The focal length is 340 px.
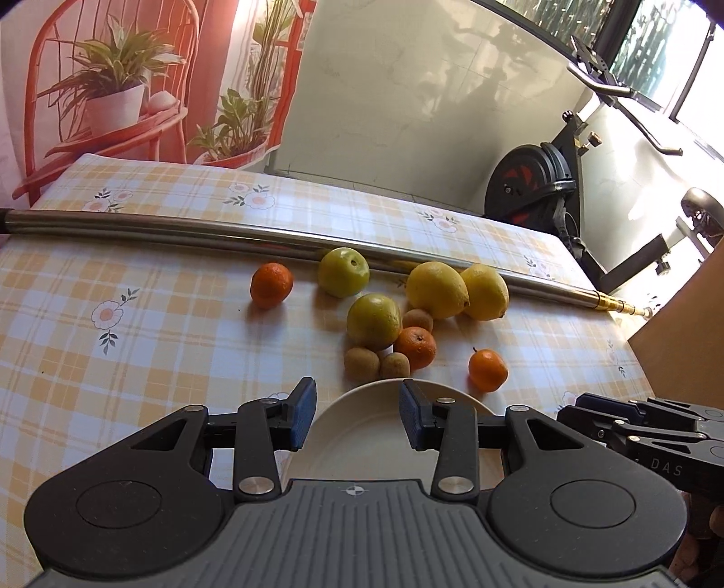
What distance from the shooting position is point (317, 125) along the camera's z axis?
4.038ft

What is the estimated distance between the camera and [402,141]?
1351mm

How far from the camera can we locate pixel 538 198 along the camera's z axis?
1081mm

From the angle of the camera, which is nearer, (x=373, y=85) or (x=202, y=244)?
(x=202, y=244)

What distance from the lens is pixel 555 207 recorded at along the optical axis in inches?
40.79

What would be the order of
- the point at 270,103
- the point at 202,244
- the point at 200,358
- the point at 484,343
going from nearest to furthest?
1. the point at 200,358
2. the point at 202,244
3. the point at 484,343
4. the point at 270,103

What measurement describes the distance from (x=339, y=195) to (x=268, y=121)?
0.739 meters

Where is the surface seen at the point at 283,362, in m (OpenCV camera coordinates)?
(-0.058, 0.045, 0.265)

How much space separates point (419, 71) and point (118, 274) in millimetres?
1338

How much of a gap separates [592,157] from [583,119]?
29.5cm

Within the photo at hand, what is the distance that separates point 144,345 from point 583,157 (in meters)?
1.615

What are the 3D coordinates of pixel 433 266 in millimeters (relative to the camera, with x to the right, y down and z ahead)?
(75, -39, 322)

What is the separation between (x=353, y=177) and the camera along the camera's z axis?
1452 mm

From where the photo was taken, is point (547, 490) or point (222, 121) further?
point (222, 121)

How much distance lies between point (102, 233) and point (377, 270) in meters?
0.305

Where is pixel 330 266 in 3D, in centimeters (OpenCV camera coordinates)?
(-2.3, -3.6, 30.3)

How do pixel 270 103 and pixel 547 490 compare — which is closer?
pixel 547 490

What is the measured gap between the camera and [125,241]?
0.948 ft

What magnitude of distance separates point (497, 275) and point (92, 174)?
550 millimetres

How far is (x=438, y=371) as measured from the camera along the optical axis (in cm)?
30.4

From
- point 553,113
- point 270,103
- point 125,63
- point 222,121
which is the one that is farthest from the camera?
point 553,113

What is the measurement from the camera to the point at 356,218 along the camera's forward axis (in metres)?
0.430

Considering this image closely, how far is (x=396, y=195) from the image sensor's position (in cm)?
152.9
